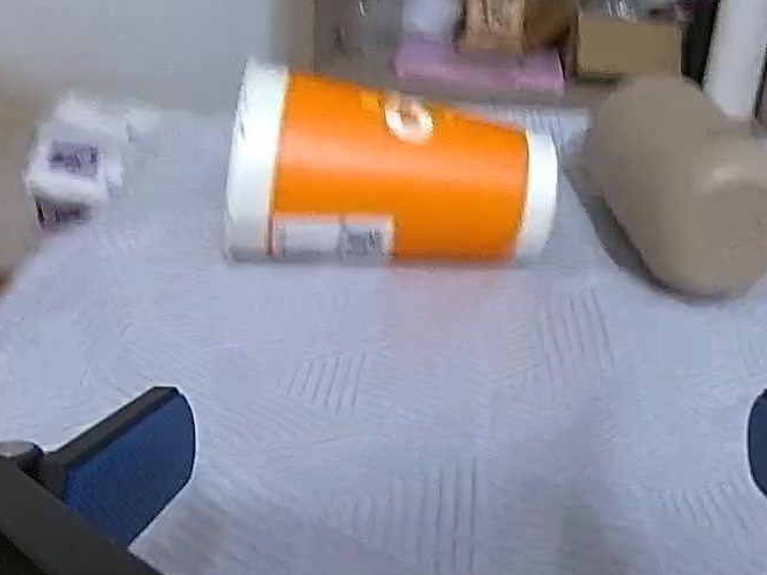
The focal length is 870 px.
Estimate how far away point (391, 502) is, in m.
0.252
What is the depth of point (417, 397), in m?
0.302
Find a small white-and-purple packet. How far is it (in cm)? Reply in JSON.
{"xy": [76, 164], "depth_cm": 92.6}
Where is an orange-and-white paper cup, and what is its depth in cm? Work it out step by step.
Pixel: (389, 181)
Endpoints: (227, 161), (559, 173)
Span in pixels = √((559 − 227)² + (173 − 161)²) = 332 px
Physical span ≈ 14.0 cm
Depth = focal length × physical span ÷ span in pixels = 870 × 14.0 ÷ 332 = 36.7 cm
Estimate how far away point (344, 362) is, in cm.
31.6
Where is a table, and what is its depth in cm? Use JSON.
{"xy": [453, 395], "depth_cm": 30.4}
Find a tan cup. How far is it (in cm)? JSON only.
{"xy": [690, 181], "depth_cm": 35.6}
